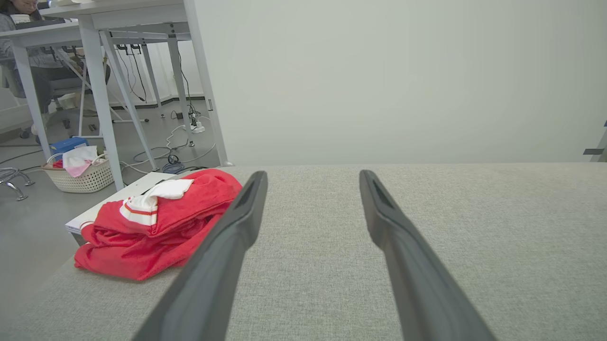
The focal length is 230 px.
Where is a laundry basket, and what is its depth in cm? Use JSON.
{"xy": [83, 172], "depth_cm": 105.0}
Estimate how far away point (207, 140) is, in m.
1.760
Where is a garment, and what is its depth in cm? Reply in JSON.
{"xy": [161, 222], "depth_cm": 24.4}
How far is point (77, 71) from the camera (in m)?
1.790
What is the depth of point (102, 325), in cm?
21.2
